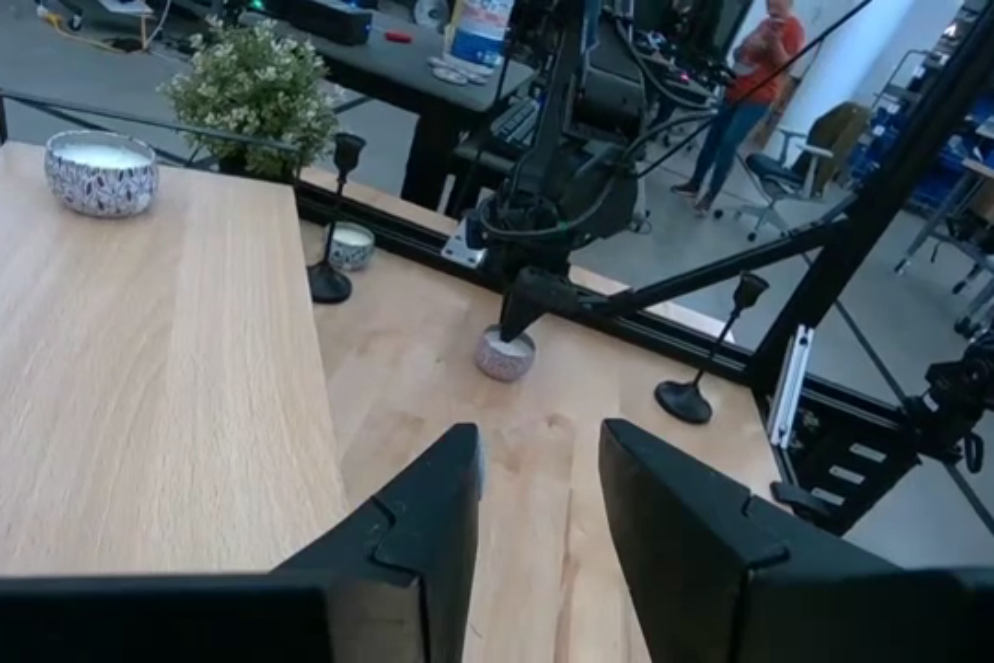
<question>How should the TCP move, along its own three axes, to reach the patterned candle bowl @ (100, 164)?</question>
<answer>left by 9.5 inches, up by 1.2 inches and forward by 10.8 inches</answer>
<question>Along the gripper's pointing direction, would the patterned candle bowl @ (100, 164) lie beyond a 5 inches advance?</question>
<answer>yes</answer>
